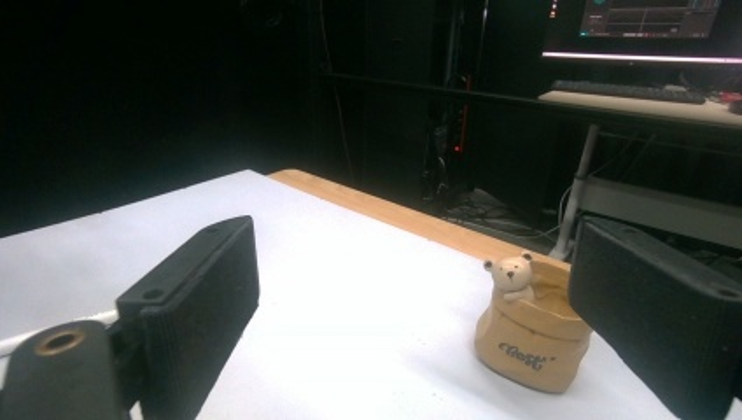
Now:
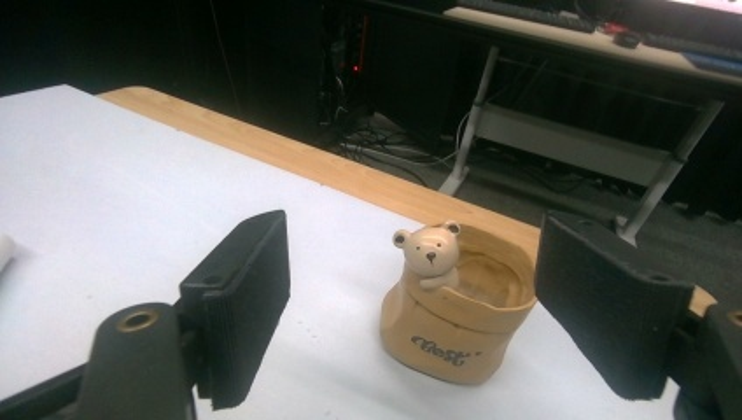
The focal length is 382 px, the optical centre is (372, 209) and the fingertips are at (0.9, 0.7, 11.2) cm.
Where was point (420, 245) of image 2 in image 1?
[502, 266]
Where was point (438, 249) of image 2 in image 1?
[515, 269]
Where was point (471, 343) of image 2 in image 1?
[546, 348]
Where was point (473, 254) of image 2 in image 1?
[551, 287]
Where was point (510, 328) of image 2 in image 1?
[577, 336]
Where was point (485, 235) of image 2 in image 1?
[559, 270]
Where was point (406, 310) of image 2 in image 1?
[494, 321]
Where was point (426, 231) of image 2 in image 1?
[507, 259]
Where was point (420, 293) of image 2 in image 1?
[504, 305]
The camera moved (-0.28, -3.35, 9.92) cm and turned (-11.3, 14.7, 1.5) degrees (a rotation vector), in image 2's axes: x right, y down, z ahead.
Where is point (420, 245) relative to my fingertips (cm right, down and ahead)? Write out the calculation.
Same point in image 1: (502, 266)
Lens distortion: small
Corrected for the turn = (502, 266) rotated by (11.3, -14.7, -1.5) degrees = (399, 187)
Parallax in y = 187 - 245 = -58 px
Pixels from centre = 187 - 209 = -22 px
Depth = (focal length · move down - pixels from centre · move ahead) / parallax = (382 · (-3.35) - (-22) · 9.92) / (-58) = (-1279.7 - (-218.24)) / (-58) = -1061.46 / (-58) = 18.3 cm
Right of the camera = (x - centre x) · depth / focal length = (420 - 372) · 18.3 / 382 = 2.3 cm
Down from the camera = (y - centre y) · depth / focal length = (245 - 209) · 18.3 / 382 = 1.7 cm
Offset = (right, down, depth) - fingertips = (2.3, 1.7, 18.3) - (0.9, 0.7, 11.2) = (1.4, 1.0, 7.1) cm
Between the fingers? no
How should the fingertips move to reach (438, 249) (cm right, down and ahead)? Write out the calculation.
Same point in image 1: (515, 269)
Lens distortion: small
Corrected for the turn = (515, 269) rotated by (11.3, -14.7, -1.5) degrees = (410, 189)
Parallax in y = 189 - 249 = -60 px
Pixels from centre = 189 - 209 = -20 px
Depth = (focal length · move down - pixels from centre · move ahead) / parallax = (382 · (-3.35) - (-20) · 9.92) / (-60) = (-1279.7 - (-198.4)) / (-60) = -1081.3 / (-60) = 18.0 cm
Right of the camera = (x - centre x) · depth / focal length = (438 - 372) · 18.0 / 382 = 3.1 cm
Down from the camera = (y - centre y) · depth / focal length = (249 - 209) · 18.0 / 382 = 1.9 cm
Offset = (right, down, depth) - fingertips = (3.1, 1.9, 18.0) - (0.9, 0.7, 11.2) = (2.2, 1.2, 6.8) cm
Between the fingers? no
